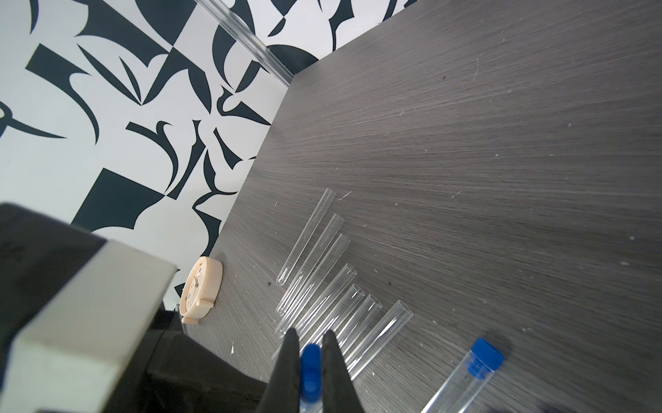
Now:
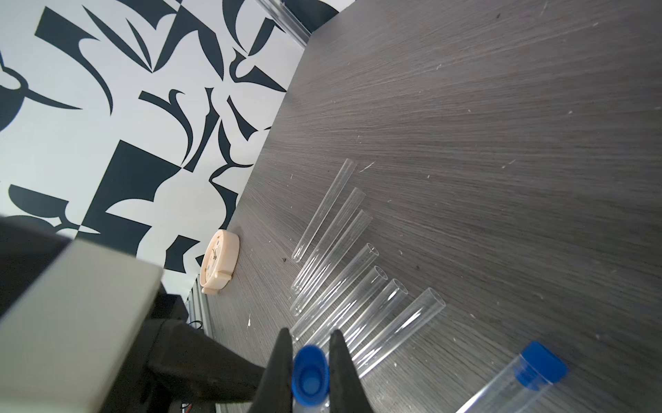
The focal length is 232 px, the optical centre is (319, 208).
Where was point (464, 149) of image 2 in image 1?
[423, 182]
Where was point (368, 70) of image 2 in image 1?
[345, 111]
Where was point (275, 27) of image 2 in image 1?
[261, 68]
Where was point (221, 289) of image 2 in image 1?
[202, 318]
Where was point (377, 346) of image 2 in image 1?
[357, 357]
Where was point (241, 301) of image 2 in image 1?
[224, 329]
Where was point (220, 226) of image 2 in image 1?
[202, 253]
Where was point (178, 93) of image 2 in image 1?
[165, 124]
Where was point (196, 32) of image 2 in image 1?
[186, 70]
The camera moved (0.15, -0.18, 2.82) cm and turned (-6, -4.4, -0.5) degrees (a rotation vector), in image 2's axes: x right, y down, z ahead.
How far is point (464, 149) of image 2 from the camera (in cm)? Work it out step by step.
Match in image 1: (423, 182)
Lens distortion: small
With the camera's turn undone = (423, 182) rotated by (6, 4.4, 0.5) degrees = (448, 157)
Parallax in x = 448 - 464 = -16 px
Pixels from centre = 448 - 319 = 129 px
Depth = (focal length * move right - pixels from centre * move ahead) / parallax = (232 * 0.15 - 129 * 2.82) / (-16) = (34.8 - 363.78) / (-16) = -328.98 / (-16) = 20.6 cm
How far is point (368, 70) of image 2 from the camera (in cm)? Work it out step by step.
Match in image 1: (345, 111)
Lens distortion: small, but non-square pixels can throw off triangulation
Estimated depth ≈ 36.3 cm
